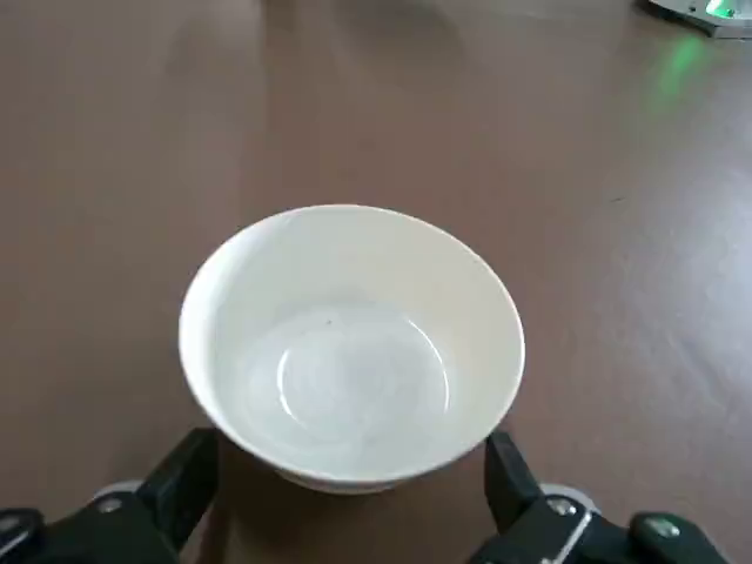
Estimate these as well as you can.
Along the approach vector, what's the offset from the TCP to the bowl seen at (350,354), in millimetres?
~46 mm

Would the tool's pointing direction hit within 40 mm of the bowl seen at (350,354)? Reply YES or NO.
YES

